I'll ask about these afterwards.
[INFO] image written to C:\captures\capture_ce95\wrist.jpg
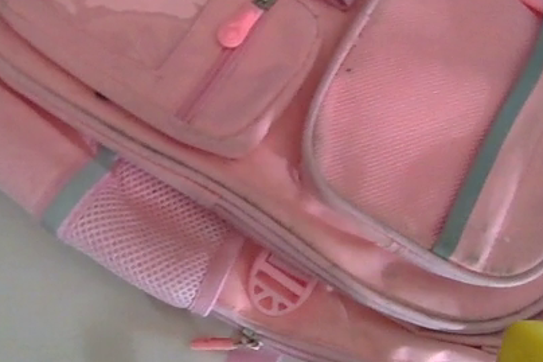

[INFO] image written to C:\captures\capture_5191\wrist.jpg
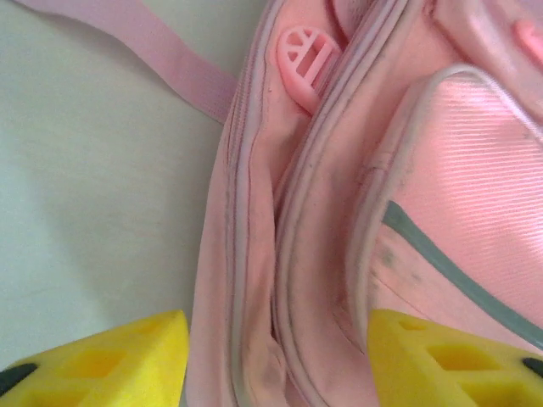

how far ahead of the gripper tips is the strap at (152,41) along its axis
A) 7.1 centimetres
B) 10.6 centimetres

B)

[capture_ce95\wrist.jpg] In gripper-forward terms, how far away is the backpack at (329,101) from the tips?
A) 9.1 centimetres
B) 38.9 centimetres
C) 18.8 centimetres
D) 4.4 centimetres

C)

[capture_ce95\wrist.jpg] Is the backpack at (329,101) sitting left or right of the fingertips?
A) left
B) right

B)

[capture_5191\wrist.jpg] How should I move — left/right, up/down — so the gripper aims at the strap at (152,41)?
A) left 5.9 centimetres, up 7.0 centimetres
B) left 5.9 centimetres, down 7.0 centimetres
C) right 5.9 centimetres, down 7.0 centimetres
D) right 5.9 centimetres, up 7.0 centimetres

A)

